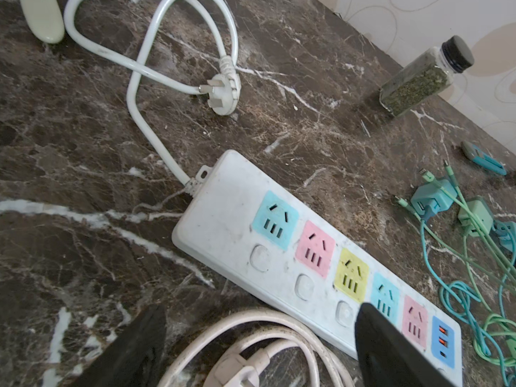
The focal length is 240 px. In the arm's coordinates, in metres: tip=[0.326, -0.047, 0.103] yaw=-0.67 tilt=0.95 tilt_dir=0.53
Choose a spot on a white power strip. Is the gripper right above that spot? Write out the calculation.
White power strip: at (246, 229)
Spot straight below the gripper: (196, 307)
Error right in the image: about 0.024 m
Error up in the image: about 0.049 m
Image right, in the arm's axes = (cos(yaw), sin(yaw)) = (cos(-0.67), sin(-0.67)) = (0.784, -0.621)
Image up, in the arm's axes = (-sin(yaw), cos(yaw)) = (0.621, 0.784)
Move = error right * image right + error up * image up = 0.024 * (0.784, -0.621) + 0.049 * (0.621, 0.784) = (0.049, 0.024) m
New position = tip + move = (0.326, -0.047) + (0.049, 0.024) = (0.375, -0.023) m
Distance to move = sqrt(0.049^2 + 0.024^2) = 0.055 m
Lined up (within 0.02 m)? 0.055 >= 0.02, so no
